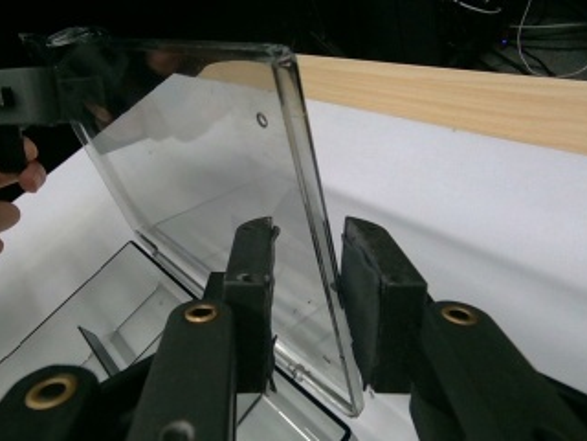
Prompt: Is the spot at pixel (580, 171) nearer to the camera than the spot at pixel (65, 203), or the other way round?
A) the spot at pixel (580, 171)
B) the spot at pixel (65, 203)
Response: A

Prompt: Need to know how much deeper the spot at pixel (485, 57) is than the spot at pixel (41, 348).
A) 1927 millimetres
B) 696 millimetres
C) 1159 millimetres
Response: C

Prompt: Guess how far the spot at pixel (189, 311) is from the lens.
A) 68 millimetres
B) 189 millimetres
C) 113 millimetres
D) 315 millimetres
Response: A

Prompt: From the camera, how far is the spot at pixel (33, 206)?
A) 211 millimetres
B) 436 millimetres
Response: B

Prompt: What's the depth to the spot at pixel (389, 39)?
A) 646 millimetres
B) 5249 millimetres
C) 1298 millimetres
D) 2610 millimetres
Response: C

Prompt: how far is it the spot at pixel (189, 311) to the spot at pixel (580, 171)
A) 120 millimetres
B) 242 millimetres
Response: B

